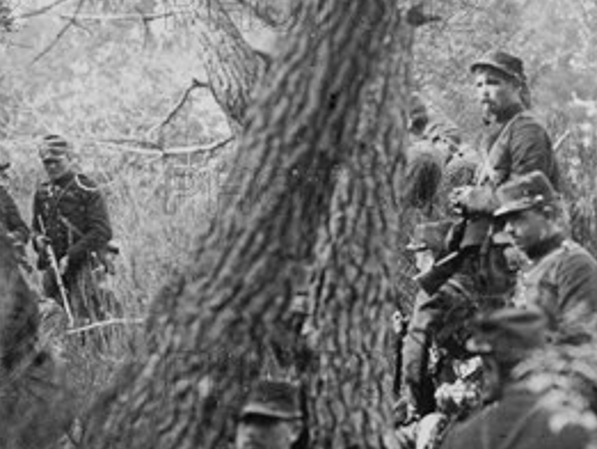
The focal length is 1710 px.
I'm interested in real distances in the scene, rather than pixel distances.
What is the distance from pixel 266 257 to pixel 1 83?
7.20 meters

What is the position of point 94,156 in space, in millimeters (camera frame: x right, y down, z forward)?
(-1443, -477, 12251)

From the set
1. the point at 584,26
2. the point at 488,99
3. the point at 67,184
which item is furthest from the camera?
the point at 584,26

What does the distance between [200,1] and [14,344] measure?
2.11 meters

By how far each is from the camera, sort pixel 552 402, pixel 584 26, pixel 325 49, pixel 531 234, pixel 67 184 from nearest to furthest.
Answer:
pixel 552 402, pixel 325 49, pixel 531 234, pixel 67 184, pixel 584 26

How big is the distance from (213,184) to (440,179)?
3069mm

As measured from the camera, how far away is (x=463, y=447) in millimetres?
5833

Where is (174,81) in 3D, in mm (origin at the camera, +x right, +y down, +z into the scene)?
(-1659, -1923, 23226)

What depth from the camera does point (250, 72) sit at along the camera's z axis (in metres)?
8.48

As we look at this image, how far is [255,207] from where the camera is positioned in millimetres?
6115

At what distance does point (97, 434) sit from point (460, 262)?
11.7 feet

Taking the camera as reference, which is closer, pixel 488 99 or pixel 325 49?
pixel 325 49

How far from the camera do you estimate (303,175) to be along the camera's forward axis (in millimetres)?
6138

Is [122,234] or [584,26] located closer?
[122,234]

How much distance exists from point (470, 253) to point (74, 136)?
219cm

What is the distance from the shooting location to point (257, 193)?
20.1 ft

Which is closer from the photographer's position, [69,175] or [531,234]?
[531,234]

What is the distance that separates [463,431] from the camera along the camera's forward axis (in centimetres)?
588

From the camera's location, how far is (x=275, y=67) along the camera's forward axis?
6.30 m

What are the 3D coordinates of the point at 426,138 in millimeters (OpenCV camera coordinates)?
(790, -529, 10522)

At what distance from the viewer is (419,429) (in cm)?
908

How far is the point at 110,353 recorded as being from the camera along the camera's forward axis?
9.80 metres

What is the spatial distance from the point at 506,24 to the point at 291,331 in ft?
61.2
